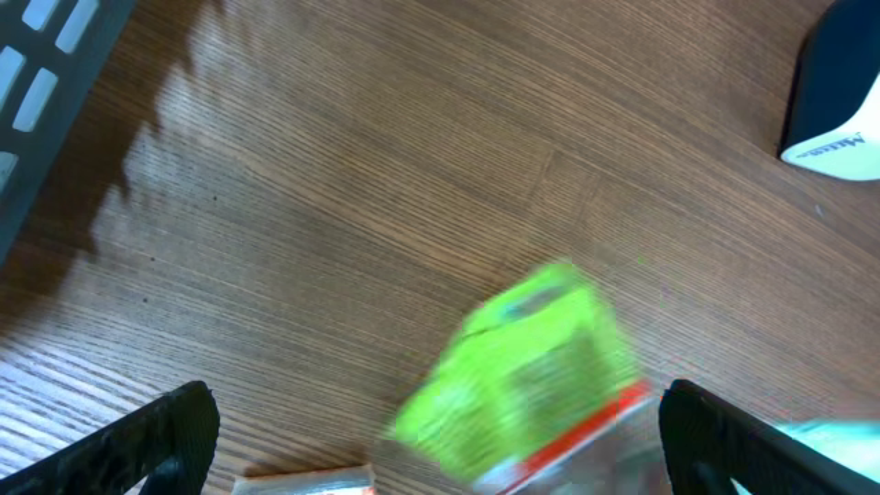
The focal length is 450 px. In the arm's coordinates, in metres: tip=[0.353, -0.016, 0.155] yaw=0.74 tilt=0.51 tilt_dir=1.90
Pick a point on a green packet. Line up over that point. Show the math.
Green packet: at (536, 382)
Going straight down, the gripper lands at: (376, 309)
Gap right in the image ≈ 0.101 m
Gap up in the image ≈ -0.049 m
Image right, in the arm's axes = (cos(yaw), sin(yaw)) = (cos(0.74), sin(0.74)) = (0.738, 0.674)
Image up, in the arm's axes = (-sin(yaw), cos(yaw)) = (-0.674, 0.738)
Move = gap right * image right + gap up * image up = 0.101 * (0.738, 0.674) + (-0.049) * (-0.674, 0.738) = (0.108, 0.032) m
Target = tip + move = (0.353, -0.016) + (0.108, 0.032) = (0.461, 0.016) m
Length of the move = sqrt(0.108^2 + 0.032^2) = 0.113 m
Lined up to begin with (within 0.02 m)? 0.113 >= 0.02, so no
